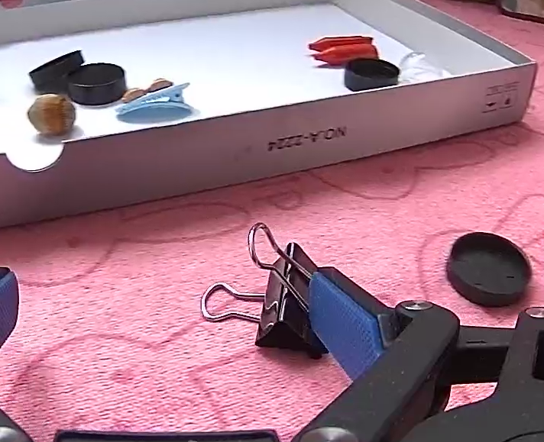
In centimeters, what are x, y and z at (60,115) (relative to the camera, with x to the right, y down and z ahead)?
(-9.7, -4.8, 24.8)

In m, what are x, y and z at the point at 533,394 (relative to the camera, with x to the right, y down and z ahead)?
(0.038, 0.025, 0.073)

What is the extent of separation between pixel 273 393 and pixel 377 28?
32.0cm

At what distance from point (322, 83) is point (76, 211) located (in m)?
0.172

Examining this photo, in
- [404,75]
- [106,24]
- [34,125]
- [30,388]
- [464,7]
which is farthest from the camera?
[464,7]

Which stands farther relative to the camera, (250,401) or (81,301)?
(81,301)

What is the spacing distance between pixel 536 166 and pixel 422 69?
0.374 ft

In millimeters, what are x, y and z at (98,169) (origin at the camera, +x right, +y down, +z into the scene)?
(-63, -18, 202)

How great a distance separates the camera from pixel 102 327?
0.564 feet

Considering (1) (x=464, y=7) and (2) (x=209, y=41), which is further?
(1) (x=464, y=7)

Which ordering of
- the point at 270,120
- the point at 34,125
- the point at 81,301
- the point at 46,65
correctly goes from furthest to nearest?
the point at 46,65, the point at 34,125, the point at 270,120, the point at 81,301

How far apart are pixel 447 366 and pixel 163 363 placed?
9.2 cm

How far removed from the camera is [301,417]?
15.3cm

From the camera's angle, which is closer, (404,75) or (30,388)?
(30,388)

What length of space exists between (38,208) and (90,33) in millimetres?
219

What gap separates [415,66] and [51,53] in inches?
9.39

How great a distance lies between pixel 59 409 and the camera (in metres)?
0.146

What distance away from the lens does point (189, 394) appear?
156 mm

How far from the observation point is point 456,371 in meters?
0.103

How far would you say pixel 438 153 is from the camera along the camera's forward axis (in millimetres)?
270

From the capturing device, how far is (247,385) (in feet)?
0.526

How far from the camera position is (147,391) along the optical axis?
155 mm

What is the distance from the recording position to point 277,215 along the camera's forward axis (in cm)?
22.2
